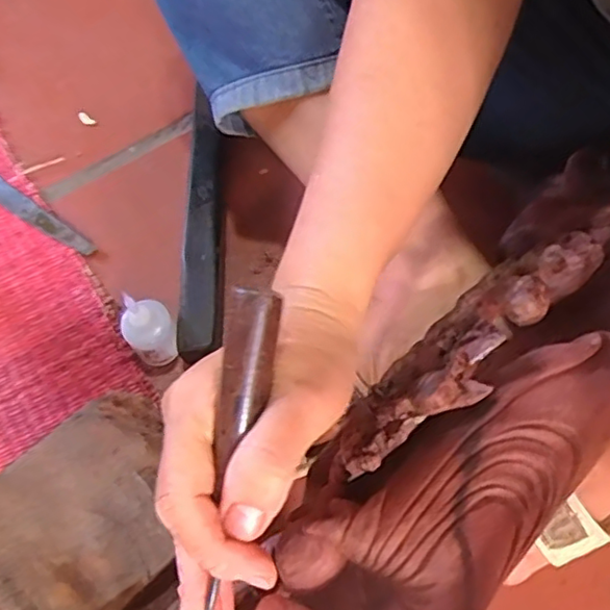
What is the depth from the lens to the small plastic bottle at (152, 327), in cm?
44.8
